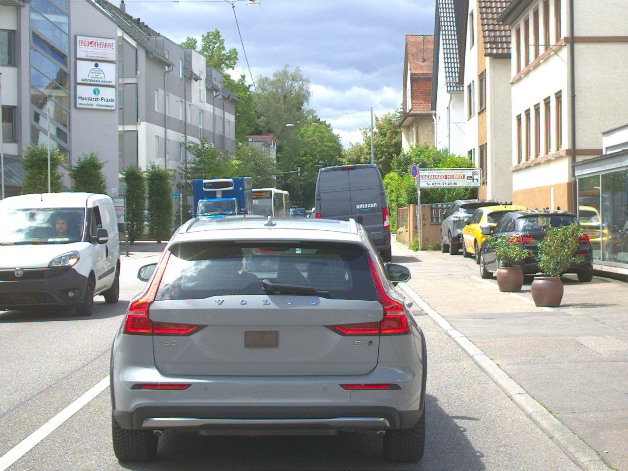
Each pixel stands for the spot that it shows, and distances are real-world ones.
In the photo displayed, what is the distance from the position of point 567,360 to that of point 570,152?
73.9 feet

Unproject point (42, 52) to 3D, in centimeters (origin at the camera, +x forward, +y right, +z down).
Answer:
(5766, -1159, -779)

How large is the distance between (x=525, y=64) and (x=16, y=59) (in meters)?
25.0

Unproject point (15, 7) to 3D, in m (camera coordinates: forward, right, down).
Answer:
(57.25, -12.67, -9.61)

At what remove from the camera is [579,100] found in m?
34.4

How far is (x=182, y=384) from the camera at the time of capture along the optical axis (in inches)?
283

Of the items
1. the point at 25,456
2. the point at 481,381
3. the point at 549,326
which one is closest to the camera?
the point at 25,456

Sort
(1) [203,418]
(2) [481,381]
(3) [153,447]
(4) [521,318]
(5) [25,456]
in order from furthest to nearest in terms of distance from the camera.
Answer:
1. (4) [521,318]
2. (2) [481,381]
3. (5) [25,456]
4. (3) [153,447]
5. (1) [203,418]

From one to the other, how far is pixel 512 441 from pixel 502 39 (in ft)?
140

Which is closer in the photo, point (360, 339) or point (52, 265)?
point (360, 339)

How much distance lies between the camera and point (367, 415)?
7.09 m

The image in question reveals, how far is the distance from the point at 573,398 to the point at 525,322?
7434mm

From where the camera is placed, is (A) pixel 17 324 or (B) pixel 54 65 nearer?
(A) pixel 17 324

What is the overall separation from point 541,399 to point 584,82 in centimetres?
2458

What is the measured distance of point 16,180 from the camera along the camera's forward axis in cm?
4787

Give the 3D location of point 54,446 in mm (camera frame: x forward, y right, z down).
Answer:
(8851, -1699, 1372)

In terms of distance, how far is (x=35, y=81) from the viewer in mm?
57469

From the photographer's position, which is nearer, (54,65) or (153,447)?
(153,447)

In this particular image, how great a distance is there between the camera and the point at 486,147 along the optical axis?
56.1m

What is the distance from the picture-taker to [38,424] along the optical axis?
32.1 ft

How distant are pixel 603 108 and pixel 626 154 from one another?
5.53 m

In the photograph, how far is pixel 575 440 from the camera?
29.1 feet

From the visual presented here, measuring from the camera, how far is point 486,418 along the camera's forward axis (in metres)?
10.1
